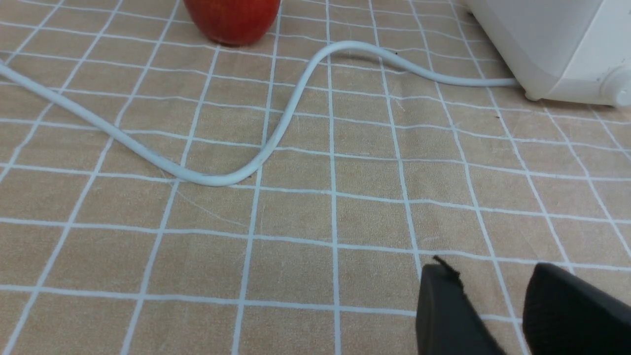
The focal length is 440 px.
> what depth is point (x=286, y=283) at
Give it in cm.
21.7 centimetres, roughly.
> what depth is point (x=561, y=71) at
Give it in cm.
33.9 centimetres, roughly.
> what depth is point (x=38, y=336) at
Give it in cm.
17.6 centimetres, roughly.
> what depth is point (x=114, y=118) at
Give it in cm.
27.2 centimetres, roughly.
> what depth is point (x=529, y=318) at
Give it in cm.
11.6 centimetres, roughly.
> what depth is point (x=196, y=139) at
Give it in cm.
27.4 centimetres, roughly.
